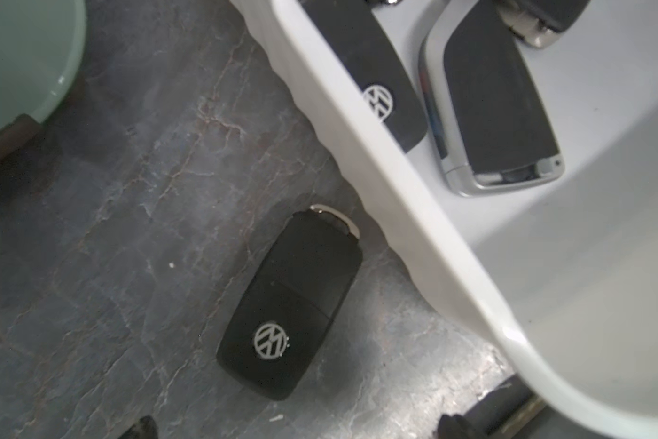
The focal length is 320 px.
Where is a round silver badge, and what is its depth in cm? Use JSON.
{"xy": [270, 340], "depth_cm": 11.2}
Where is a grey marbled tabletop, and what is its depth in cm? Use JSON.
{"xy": [71, 259], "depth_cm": 12.7}
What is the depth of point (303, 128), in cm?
13.2
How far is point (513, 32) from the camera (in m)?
0.133
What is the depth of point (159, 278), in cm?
12.8
